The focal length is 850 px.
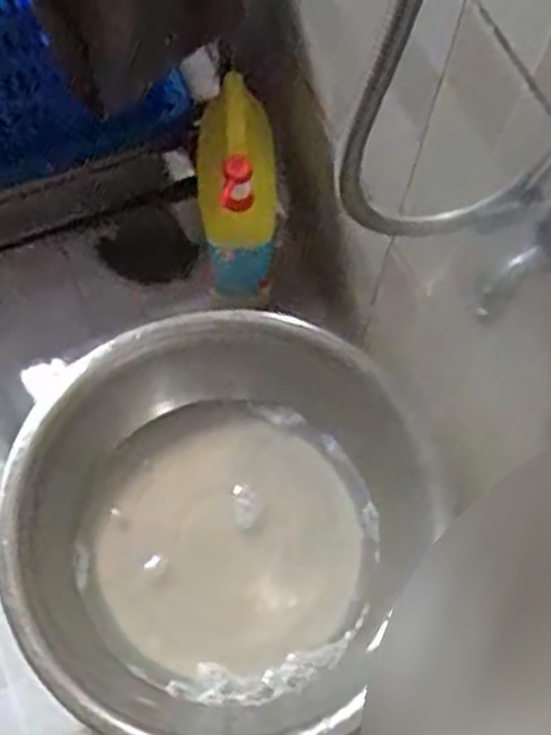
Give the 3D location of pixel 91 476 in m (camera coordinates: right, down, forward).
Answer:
(-0.218, 0.129, 0.994)

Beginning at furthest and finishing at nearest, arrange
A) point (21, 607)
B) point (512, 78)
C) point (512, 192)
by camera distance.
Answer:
point (21, 607) → point (512, 78) → point (512, 192)

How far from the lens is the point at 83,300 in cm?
110.1

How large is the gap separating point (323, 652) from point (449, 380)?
32.6 centimetres

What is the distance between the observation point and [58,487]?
0.99 m

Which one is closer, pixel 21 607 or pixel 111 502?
pixel 21 607

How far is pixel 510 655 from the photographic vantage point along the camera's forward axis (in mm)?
882

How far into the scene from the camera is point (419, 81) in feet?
2.13

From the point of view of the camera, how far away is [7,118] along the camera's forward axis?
914 mm

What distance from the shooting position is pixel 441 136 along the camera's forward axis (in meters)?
0.64

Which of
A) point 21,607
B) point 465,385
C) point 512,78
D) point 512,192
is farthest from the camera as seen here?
point 465,385

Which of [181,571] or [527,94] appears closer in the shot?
[527,94]

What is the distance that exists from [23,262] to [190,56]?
13.44 inches

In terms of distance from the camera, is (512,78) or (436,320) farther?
(436,320)

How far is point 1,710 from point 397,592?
45.2 centimetres

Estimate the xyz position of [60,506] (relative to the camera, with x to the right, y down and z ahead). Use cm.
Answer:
(-25.2, 16.3, 97.9)

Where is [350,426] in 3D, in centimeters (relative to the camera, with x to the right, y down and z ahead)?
(8.7, 6.9, 98.5)

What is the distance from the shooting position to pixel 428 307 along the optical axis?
88.6 centimetres

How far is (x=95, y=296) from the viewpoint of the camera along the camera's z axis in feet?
3.62

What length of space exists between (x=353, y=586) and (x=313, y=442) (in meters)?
0.17

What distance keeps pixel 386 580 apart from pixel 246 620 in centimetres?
16.3

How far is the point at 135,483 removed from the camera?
0.99 m

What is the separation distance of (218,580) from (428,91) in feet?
1.89
